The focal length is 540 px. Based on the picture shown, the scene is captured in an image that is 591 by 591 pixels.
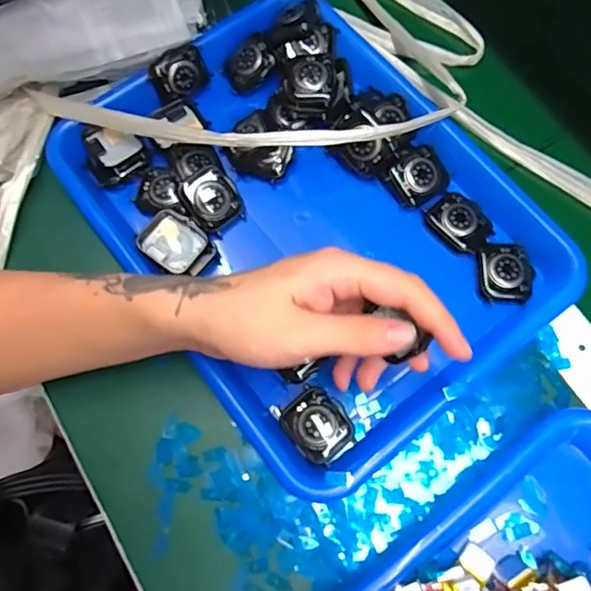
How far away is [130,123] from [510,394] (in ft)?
1.05

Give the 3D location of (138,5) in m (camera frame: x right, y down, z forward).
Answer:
(-0.109, -0.201, 0.378)

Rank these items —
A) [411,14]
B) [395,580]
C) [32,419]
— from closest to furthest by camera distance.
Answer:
[395,580] → [411,14] → [32,419]

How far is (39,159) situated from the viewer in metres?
0.41

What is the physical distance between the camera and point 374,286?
27.1 centimetres

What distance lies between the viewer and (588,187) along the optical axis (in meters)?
0.40

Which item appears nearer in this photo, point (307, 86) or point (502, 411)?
point (502, 411)

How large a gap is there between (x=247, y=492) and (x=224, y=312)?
0.14m

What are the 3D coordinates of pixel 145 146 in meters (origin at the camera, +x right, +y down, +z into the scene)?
(-0.113, -0.112, 0.411)

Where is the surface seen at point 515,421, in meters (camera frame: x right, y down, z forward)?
(0.146, 0.084, 0.358)

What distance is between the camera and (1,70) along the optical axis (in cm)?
37.7

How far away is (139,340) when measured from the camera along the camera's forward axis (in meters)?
0.30

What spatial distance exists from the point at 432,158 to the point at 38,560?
40.8 cm

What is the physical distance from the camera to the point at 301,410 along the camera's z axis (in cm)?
35.1

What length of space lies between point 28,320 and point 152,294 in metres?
0.09

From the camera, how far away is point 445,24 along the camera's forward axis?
0.46 meters

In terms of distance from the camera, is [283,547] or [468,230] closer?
[283,547]

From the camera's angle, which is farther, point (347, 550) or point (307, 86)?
point (307, 86)

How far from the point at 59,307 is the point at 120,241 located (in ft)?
0.28

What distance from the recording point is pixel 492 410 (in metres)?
0.36

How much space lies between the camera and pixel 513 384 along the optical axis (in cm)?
36.3

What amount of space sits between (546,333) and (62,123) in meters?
0.38

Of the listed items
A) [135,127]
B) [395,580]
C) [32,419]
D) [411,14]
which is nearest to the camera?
[395,580]
